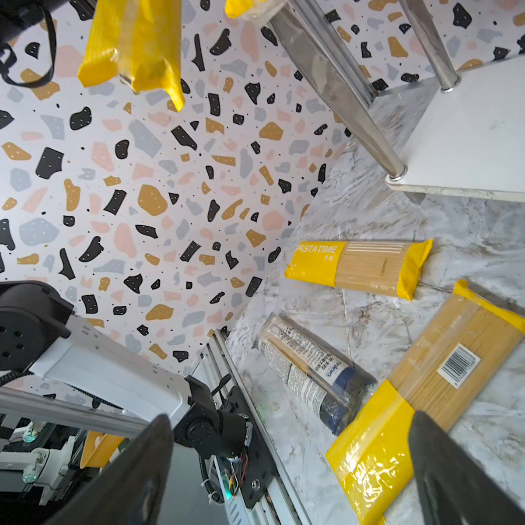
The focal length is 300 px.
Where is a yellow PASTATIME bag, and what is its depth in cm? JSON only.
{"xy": [368, 456], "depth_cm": 33.2}
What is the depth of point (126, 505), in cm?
6.9
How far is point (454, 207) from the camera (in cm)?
43.7
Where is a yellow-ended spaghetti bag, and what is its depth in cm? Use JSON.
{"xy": [135, 31], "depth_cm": 23.0}
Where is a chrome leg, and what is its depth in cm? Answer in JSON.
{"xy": [310, 59], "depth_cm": 35.0}
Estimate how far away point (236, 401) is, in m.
0.578
